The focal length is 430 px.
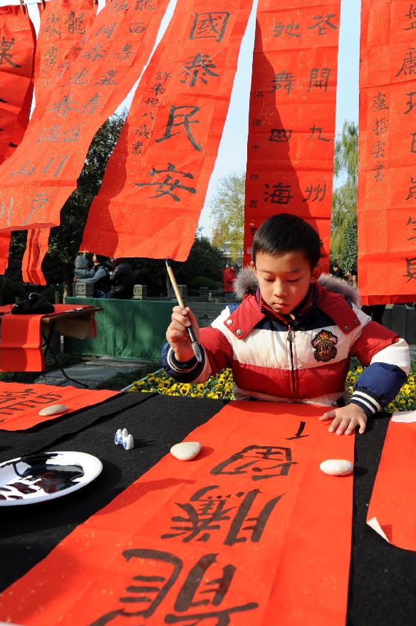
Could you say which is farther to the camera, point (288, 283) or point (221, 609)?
point (288, 283)

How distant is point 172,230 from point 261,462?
1.87m

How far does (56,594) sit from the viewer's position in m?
0.63

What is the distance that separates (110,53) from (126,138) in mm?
693

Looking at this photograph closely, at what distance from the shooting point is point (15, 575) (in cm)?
67

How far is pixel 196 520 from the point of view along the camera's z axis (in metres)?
0.81

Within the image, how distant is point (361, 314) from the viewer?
63.1 inches

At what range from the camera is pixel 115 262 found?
7.46 metres

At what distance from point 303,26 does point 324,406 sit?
104 inches

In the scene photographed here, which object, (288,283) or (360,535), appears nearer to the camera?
(360,535)

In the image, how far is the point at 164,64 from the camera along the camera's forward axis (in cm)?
312

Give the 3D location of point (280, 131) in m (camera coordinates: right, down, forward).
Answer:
(0.49, -1.24, 2.96)

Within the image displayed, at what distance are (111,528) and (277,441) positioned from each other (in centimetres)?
54

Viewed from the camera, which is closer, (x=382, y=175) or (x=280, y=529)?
(x=280, y=529)

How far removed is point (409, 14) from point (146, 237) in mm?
2022

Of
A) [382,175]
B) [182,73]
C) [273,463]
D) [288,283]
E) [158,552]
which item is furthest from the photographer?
[182,73]

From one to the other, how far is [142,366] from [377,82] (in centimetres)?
445

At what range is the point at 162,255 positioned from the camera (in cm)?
263

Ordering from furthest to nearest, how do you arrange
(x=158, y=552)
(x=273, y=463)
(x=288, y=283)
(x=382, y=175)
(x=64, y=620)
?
(x=382, y=175), (x=288, y=283), (x=273, y=463), (x=158, y=552), (x=64, y=620)

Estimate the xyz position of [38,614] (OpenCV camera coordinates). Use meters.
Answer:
(-0.23, 0.41, 0.59)

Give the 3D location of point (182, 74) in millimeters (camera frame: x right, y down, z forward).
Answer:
(-178, -1631, 2973)

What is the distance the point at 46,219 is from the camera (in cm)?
250

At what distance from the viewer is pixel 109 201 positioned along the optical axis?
2790 millimetres
